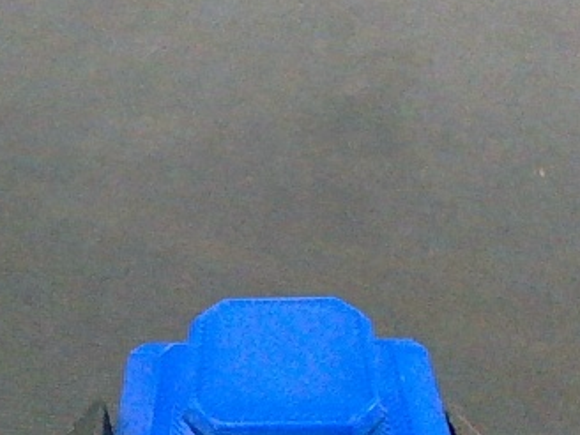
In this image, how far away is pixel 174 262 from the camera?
1.313 feet

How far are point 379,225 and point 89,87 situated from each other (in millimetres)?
281

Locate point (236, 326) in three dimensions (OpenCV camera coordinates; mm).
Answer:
(-6, 12, 79)

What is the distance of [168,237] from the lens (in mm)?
419

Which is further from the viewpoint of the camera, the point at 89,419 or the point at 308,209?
the point at 308,209

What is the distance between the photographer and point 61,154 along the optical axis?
49.0cm

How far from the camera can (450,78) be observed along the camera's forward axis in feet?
1.981

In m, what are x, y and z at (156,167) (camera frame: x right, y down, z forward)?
(-0.091, -0.034, 0.481)

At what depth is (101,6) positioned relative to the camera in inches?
28.43

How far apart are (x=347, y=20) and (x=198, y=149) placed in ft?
0.884

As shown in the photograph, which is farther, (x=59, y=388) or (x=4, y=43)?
(x=4, y=43)

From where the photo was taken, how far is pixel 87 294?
14.79 inches

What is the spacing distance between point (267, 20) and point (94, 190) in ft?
1.028

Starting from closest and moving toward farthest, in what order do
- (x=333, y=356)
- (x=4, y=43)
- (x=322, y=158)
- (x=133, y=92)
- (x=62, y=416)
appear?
(x=333, y=356) < (x=62, y=416) < (x=322, y=158) < (x=133, y=92) < (x=4, y=43)

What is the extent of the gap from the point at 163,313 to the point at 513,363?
175mm

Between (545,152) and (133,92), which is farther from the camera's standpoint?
(133,92)

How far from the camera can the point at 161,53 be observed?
631 millimetres

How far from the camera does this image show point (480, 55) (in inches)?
25.27

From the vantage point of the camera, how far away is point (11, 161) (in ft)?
1.578

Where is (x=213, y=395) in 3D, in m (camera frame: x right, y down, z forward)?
(-0.008, 0.018, 0.071)

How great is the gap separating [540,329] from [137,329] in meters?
0.204

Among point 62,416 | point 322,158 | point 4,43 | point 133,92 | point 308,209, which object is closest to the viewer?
point 62,416

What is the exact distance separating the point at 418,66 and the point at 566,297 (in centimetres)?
29.0
